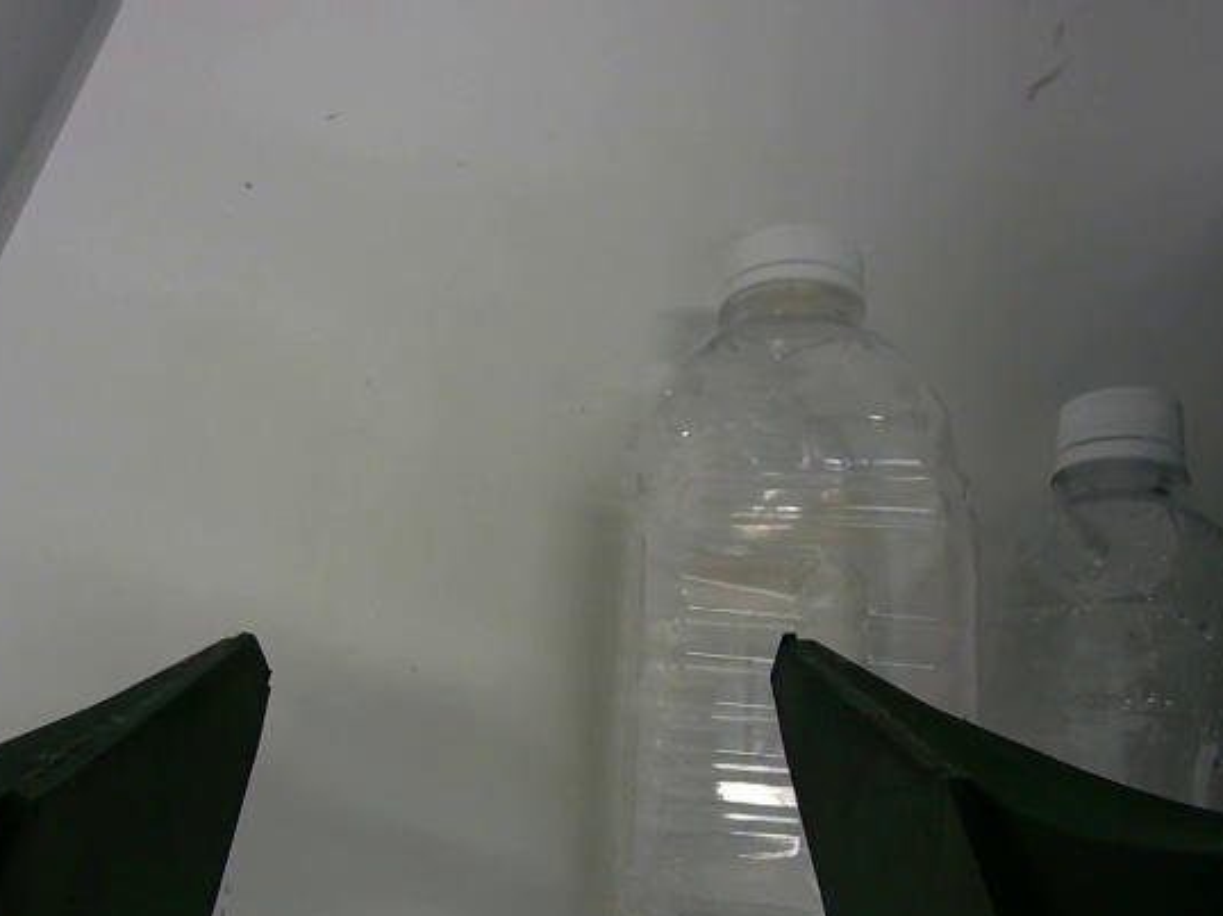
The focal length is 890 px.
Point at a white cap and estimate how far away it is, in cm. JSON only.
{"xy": [1126, 421], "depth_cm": 23.2}
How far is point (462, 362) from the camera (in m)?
0.298
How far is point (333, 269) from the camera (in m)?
0.311
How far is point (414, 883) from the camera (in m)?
0.261
